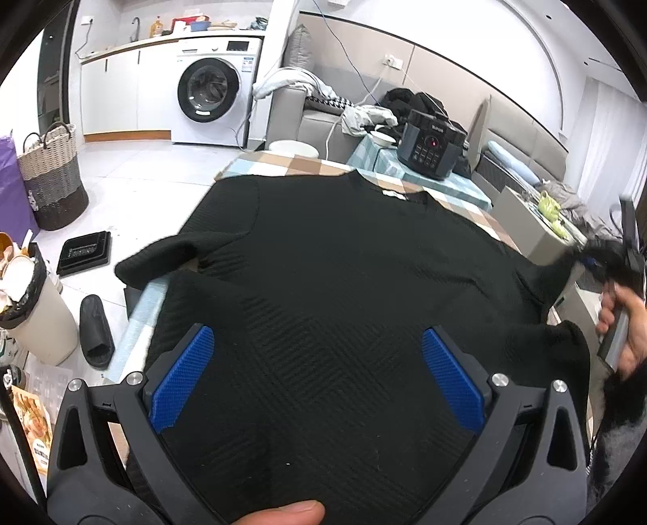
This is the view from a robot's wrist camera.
Tell me how far into the scene the surface at x=457, y=93 sits, measured from the camera. I need it in centimeters. Answer: About 232 centimeters.
Tell me how far into the scene the surface at x=213, y=221 sits, measured from the camera. I need it in centimeters. Answer: About 39 centimeters.
Tell me how far into the scene the surface at x=391, y=127 sits, measured from the camera. I need it in centimeters. Answer: About 186 centimeters.
